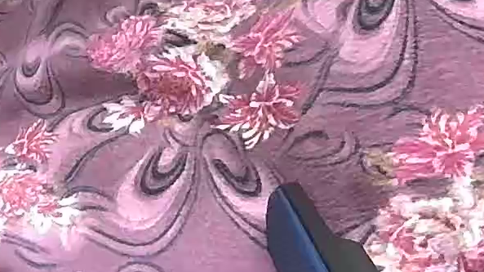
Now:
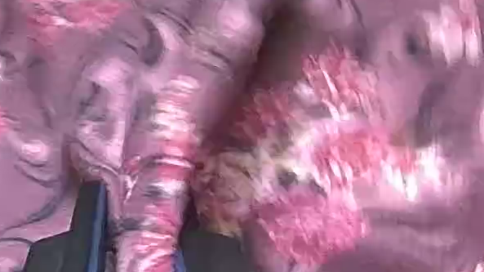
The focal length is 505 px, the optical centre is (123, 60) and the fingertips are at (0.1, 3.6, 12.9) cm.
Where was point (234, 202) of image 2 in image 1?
[440, 264]
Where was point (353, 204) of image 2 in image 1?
out of view
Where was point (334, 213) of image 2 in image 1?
out of view
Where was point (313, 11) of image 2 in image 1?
out of view
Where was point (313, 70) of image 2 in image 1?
out of view
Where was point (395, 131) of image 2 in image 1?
out of view
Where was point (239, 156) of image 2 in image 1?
[435, 203]
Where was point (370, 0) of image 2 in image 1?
out of view
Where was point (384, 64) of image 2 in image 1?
out of view
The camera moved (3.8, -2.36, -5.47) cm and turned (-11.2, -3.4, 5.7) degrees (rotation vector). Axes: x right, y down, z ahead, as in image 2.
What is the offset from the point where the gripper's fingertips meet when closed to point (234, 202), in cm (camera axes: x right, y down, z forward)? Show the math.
Same point in image 1: (440, 264)
Lens distortion: too large to triangulate
Depth ≈ 13.4 cm
Right of the camera ≈ 3.1 cm
Down from the camera ≈ 3.9 cm
Offset = (right, down, depth) - fingertips = (3.1, 3.9, 13.4) - (0.1, 3.6, 12.9) = (3.0, 0.3, 0.5) cm
Would the fingertips close on that exact spot? maybe
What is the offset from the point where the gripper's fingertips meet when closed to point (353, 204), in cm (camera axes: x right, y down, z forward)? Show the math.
Same point in image 1: out of view, so can't triangulate
Depth ≈ 11.9 cm
Right of the camera ≈ 6.0 cm
Down from the camera ≈ 3.8 cm
Offset = (right, down, depth) - fingertips = (6.0, 3.8, 11.9) - (0.1, 3.6, 12.9) = (5.9, 0.2, -1.0) cm
Would the fingertips close on that exact spot? no
